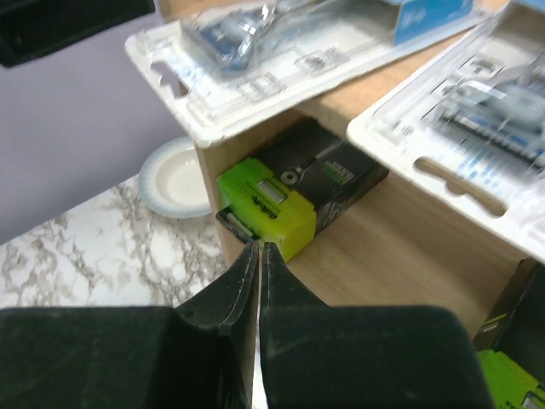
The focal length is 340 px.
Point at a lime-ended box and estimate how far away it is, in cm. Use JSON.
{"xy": [284, 193], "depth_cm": 32.6}
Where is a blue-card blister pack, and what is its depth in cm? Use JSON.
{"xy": [458, 129], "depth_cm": 13.9}
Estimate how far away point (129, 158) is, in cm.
68.7
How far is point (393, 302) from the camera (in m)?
0.318
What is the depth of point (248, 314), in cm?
8.2
